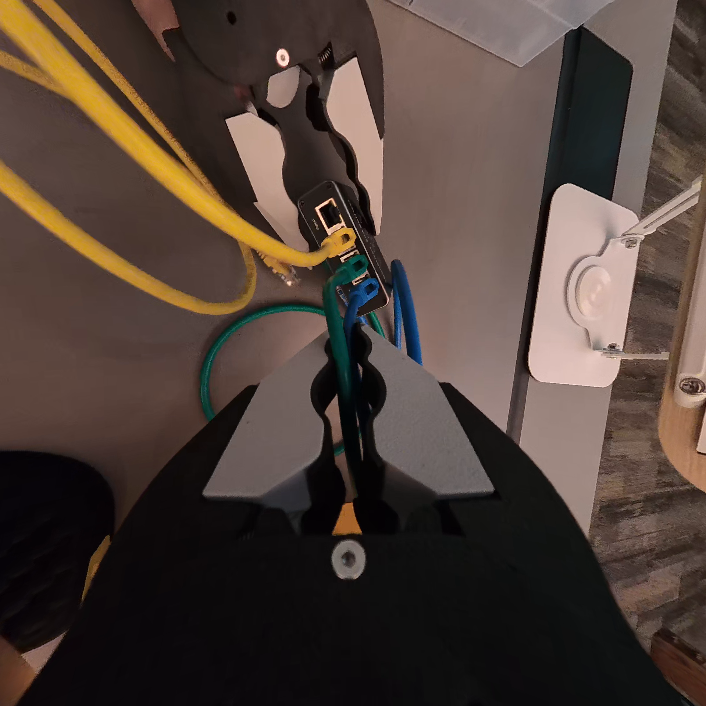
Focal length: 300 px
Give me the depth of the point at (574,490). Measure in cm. about 39.0 centimeters
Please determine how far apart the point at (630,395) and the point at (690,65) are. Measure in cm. about 181.3 centimeters
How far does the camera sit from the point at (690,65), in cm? about 160.0 centimeters
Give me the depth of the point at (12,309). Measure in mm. about 182 millimeters
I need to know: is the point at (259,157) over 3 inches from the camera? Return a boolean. true
